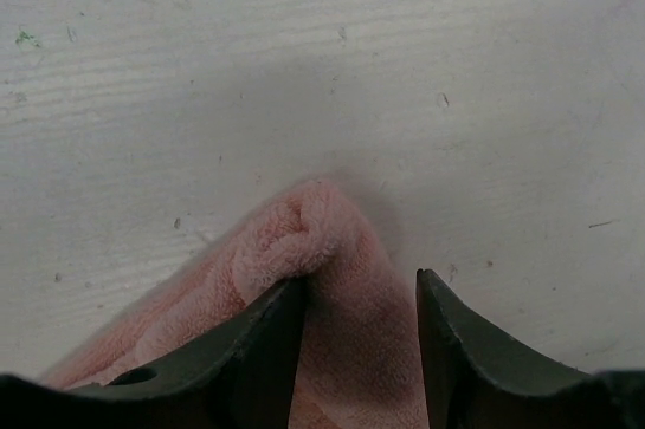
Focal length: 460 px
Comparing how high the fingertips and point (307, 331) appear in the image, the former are higher.
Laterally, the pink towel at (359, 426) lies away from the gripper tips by 0.2 cm left.
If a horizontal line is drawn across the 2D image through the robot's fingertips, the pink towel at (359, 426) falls below it.
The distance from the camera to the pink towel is 16.9 cm.
